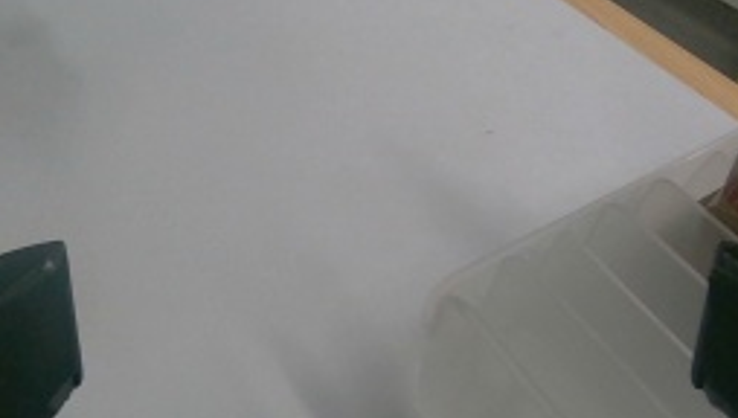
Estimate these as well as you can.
Compare the depth of the container at <588, 370> and point <10, 152>; which is closer to the camera?
the container at <588, 370>
What's the distance from my viewpoint to point <663, 21>?
approximately 158.6 centimeters
Point <268, 387> is how far from the container at <588, 370>?
approximately 12.4 centimeters
Say which is nearer to the lens: point <402, 114> or point <695, 88>.
point <402, 114>
